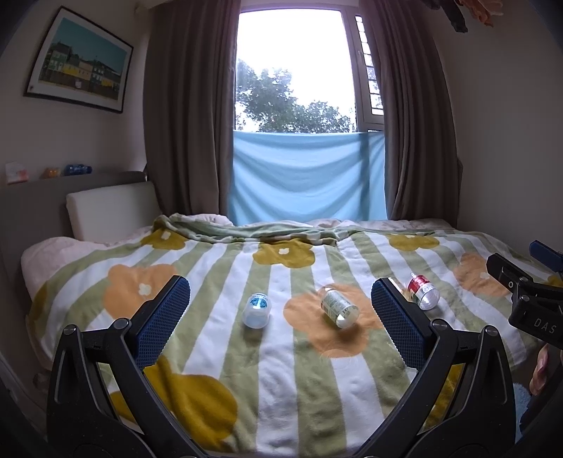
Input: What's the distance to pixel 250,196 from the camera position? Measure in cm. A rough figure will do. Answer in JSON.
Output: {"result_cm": 143}
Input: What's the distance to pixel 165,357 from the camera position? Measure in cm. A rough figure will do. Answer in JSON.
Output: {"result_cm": 30}
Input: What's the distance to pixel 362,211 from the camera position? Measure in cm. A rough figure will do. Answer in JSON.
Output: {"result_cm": 144}
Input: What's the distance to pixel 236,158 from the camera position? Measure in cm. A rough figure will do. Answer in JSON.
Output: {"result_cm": 137}
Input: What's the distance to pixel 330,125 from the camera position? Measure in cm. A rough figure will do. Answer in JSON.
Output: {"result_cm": 137}
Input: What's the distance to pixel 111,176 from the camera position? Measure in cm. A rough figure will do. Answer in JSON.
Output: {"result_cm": 87}
